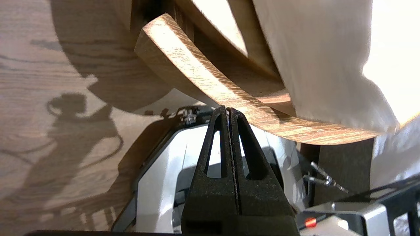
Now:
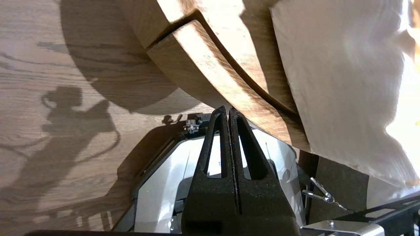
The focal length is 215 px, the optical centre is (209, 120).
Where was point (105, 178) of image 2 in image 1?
[106, 174]
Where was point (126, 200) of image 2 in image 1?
[128, 195]
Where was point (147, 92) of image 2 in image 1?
[143, 86]
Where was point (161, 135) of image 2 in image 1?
[159, 129]
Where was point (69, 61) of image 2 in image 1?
[63, 58]
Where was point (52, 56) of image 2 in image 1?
[46, 54]
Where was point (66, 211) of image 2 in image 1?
[69, 208]
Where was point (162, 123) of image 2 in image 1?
[161, 117]
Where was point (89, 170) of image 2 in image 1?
[89, 167]
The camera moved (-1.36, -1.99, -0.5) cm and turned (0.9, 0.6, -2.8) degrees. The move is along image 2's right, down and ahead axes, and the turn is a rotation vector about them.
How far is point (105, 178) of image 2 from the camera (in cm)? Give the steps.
Match in image 1: (106, 174)
Lens distortion: small
With the camera's turn undone = (106, 174) rotated by (-0.9, -0.6, 2.8) degrees = (100, 173)
Parallax in x = 100 - 105 = -5 px, too small to triangulate
Depth by eye: about 74.6 cm
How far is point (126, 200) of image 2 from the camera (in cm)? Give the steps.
Match in image 1: (128, 195)
Lens distortion: small
With the camera's turn undone = (128, 195) rotated by (-0.9, -0.6, 2.8) degrees = (121, 195)
Parallax in x = 121 - 126 = -5 px, too small to triangulate
Depth by eye: about 77.6 cm
